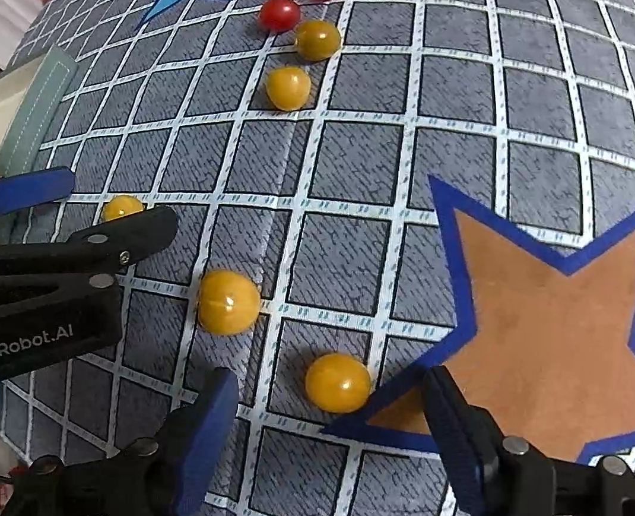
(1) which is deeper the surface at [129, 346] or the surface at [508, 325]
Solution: the surface at [129, 346]
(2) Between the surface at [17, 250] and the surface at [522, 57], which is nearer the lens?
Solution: the surface at [17, 250]
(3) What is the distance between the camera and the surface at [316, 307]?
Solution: roughly 13.7 cm
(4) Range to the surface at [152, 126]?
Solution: roughly 18.2 cm
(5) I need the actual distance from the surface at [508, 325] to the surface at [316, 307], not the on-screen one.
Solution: roughly 7.3 cm
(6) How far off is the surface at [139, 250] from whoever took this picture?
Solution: roughly 12.4 cm
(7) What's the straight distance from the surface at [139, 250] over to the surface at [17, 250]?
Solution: roughly 5.0 cm
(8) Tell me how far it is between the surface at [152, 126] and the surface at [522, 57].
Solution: roughly 19.9 cm
